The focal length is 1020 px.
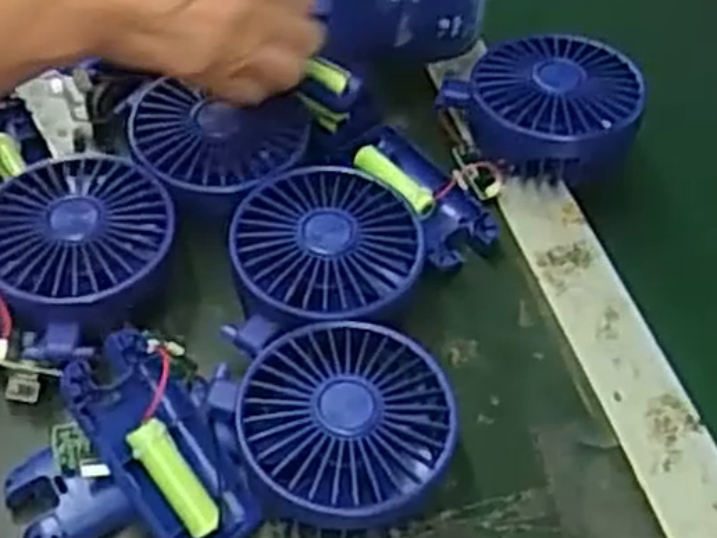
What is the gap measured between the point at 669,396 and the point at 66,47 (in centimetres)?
30.6

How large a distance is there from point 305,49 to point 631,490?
246 millimetres

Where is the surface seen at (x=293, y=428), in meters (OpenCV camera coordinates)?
(-0.025, 0.063, 0.400)

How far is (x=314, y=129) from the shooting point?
548 millimetres

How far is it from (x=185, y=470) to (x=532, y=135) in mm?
231

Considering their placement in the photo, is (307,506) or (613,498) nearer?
(307,506)

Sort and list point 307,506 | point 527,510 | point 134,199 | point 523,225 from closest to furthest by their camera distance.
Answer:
point 307,506 < point 527,510 < point 134,199 < point 523,225

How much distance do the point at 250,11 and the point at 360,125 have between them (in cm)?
11.7

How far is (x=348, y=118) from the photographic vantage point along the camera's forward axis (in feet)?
1.800

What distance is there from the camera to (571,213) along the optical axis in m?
0.519

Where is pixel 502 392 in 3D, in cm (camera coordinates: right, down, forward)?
(6.5, 5.6, 46.0)

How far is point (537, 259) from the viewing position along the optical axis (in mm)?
502

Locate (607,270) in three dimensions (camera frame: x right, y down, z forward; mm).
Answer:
(121, 1, 498)

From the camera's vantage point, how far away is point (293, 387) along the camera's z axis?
0.412 metres

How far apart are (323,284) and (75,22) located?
155mm

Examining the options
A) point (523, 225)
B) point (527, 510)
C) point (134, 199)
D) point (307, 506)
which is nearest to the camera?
point (307, 506)

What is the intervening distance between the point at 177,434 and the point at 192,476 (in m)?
0.018

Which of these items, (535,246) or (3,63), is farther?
(535,246)

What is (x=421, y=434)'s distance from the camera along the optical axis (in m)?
0.403

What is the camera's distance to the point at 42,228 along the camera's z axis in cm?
45.6

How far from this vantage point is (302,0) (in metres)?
0.473

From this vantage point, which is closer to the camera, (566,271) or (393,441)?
(393,441)

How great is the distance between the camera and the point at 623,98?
1.682 feet
